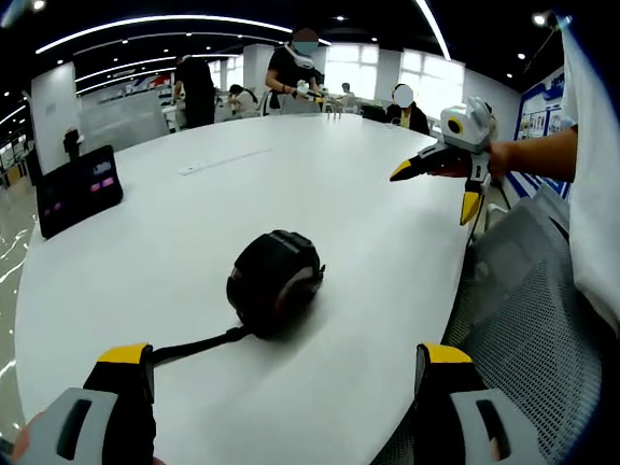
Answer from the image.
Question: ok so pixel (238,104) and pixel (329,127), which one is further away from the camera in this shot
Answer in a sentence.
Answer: Measured from the camera, the farther of pixel (238,104) and pixel (329,127) is pixel (238,104).

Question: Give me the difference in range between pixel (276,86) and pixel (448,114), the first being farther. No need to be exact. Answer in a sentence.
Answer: The camera's distance to pixel (276,86) is greater than its distance to pixel (448,114) by 110 cm.

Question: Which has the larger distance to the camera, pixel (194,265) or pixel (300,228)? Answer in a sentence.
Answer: From the camera's viewpoint, the farther of pixel (194,265) and pixel (300,228) is pixel (300,228).

